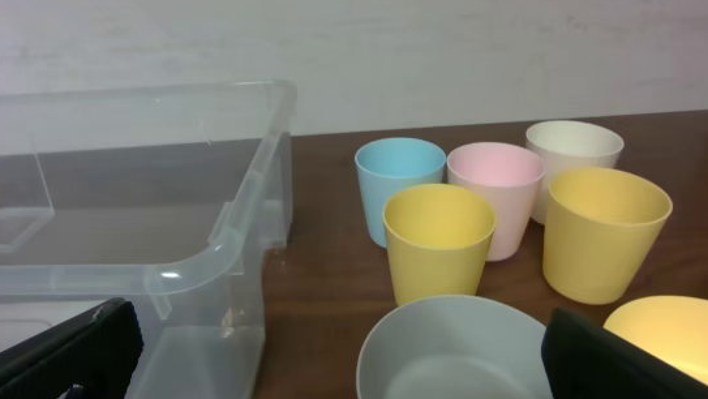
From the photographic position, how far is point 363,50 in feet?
1.811

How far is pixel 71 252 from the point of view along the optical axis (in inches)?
15.53

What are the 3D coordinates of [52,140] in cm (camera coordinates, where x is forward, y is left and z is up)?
(41.9, 31.2, 6.1)

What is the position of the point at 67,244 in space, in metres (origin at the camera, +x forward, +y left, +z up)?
(0.407, 0.285, -0.045)

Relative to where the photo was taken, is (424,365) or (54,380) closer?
(54,380)

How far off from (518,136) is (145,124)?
46.5 centimetres

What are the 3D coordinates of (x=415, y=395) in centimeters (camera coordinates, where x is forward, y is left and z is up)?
(26.6, -3.7, -12.1)

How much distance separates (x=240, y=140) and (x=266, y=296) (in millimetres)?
164

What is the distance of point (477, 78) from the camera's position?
58.8 cm

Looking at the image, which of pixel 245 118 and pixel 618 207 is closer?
pixel 618 207

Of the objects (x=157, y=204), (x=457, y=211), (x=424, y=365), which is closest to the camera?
(x=424, y=365)

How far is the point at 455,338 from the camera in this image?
0.282 m

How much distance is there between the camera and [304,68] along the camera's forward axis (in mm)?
558

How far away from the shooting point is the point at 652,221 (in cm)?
29.6

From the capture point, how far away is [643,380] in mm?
74

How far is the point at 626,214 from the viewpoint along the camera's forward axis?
1.050 ft

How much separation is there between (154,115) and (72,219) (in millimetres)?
155

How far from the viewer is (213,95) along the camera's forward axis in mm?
396

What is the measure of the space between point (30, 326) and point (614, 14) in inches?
26.98

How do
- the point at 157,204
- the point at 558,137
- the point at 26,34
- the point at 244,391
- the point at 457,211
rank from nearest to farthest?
the point at 244,391, the point at 457,211, the point at 558,137, the point at 157,204, the point at 26,34

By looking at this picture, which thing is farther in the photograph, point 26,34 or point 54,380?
point 26,34

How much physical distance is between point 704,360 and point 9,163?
621 millimetres

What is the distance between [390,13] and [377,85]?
0.310ft
